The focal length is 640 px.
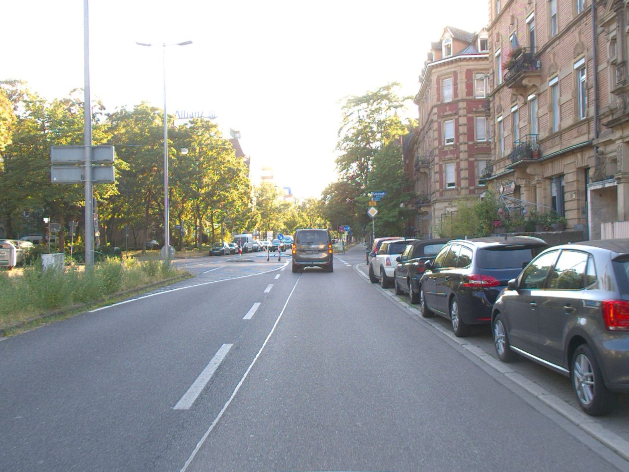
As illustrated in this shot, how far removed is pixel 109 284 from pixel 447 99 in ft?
146

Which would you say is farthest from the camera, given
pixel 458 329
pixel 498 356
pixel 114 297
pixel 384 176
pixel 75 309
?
pixel 384 176

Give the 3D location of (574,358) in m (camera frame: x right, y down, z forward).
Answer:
(2.33, 1.05, 5.79)

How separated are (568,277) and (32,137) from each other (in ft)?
156

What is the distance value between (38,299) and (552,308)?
9.65m

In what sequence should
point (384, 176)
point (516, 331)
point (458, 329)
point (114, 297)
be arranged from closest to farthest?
point (516, 331) < point (458, 329) < point (114, 297) < point (384, 176)

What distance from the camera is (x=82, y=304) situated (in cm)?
1423

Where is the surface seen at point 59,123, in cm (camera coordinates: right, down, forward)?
(-1822, -763, 4597)

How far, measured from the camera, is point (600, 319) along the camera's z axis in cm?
553

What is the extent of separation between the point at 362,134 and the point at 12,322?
65706mm

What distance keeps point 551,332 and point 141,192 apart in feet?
205

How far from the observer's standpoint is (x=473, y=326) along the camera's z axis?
9.86 metres

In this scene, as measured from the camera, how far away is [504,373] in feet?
24.8

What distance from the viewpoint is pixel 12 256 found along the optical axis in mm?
38170

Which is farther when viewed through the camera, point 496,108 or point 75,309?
point 496,108

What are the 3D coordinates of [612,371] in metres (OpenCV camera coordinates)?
(2.42, 1.05, 5.24)

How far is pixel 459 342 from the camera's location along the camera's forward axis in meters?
9.76

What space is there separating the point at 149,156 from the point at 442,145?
90.2ft

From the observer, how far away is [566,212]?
2594 centimetres

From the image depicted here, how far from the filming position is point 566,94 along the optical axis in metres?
25.6

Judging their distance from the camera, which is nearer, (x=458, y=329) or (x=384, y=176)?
(x=458, y=329)

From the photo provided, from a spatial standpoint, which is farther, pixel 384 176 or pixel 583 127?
pixel 384 176

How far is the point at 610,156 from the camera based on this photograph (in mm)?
21961
